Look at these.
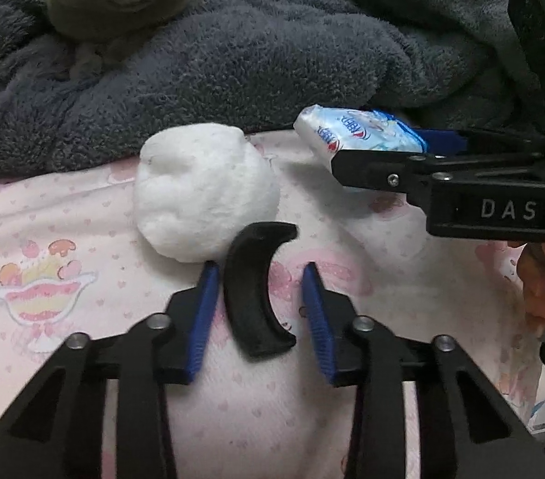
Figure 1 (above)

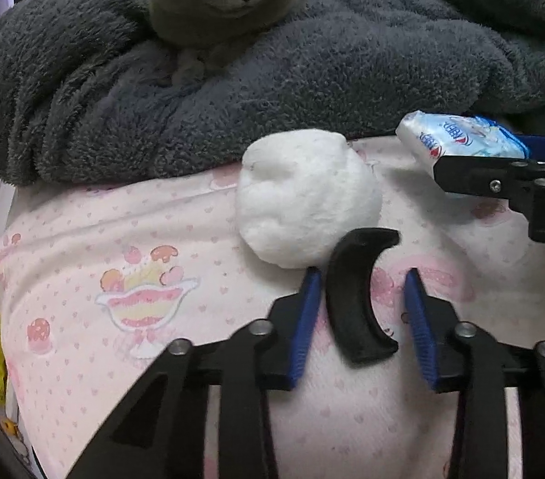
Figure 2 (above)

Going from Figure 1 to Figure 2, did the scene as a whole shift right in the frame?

Yes.

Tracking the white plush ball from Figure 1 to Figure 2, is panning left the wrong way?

Yes.

